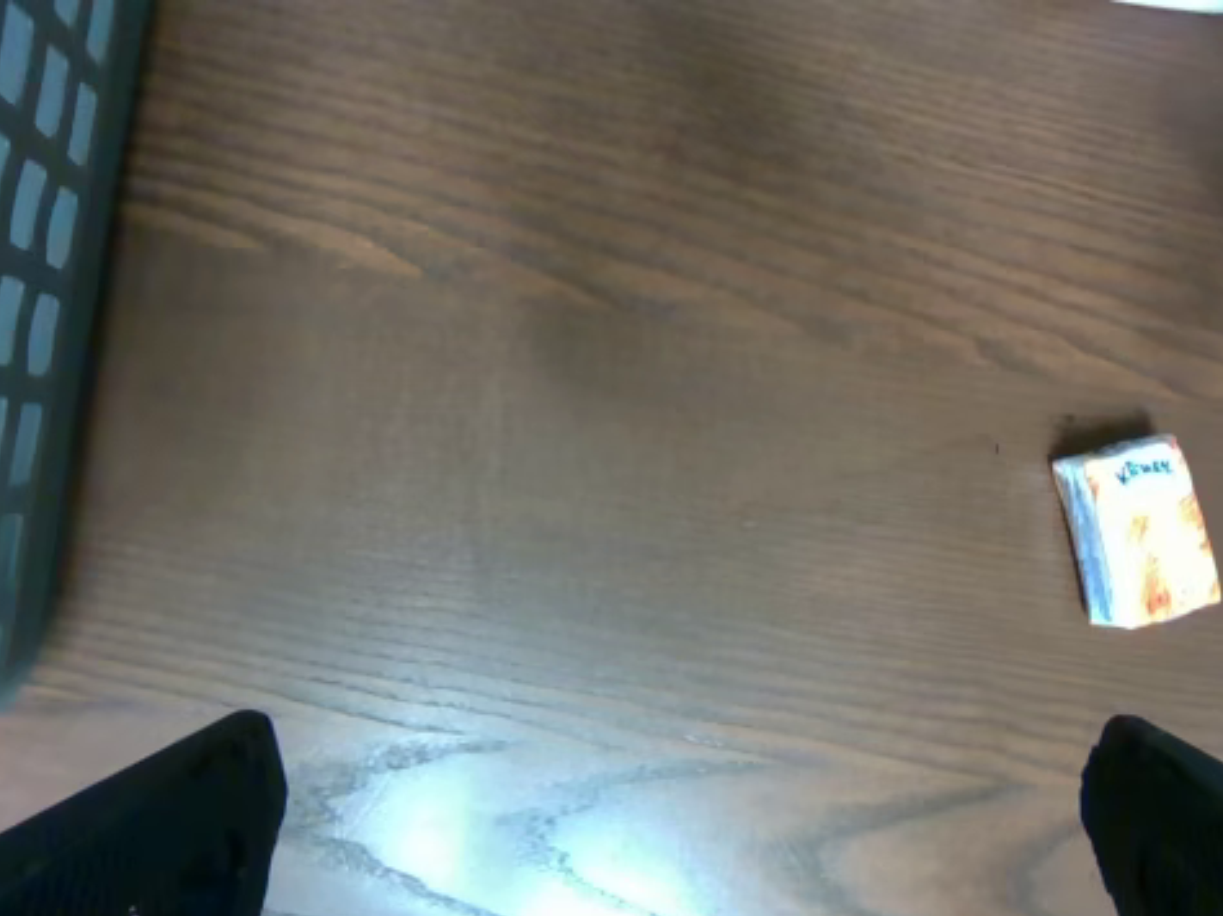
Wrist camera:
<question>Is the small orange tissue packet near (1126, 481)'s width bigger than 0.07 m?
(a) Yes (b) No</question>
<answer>(b)</answer>
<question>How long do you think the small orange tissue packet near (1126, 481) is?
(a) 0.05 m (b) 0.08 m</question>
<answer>(b)</answer>
